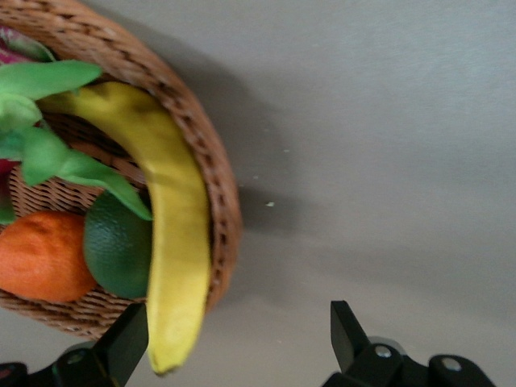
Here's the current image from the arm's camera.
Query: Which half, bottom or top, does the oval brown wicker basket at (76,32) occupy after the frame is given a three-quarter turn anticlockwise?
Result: top
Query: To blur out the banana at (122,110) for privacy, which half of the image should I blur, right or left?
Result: left
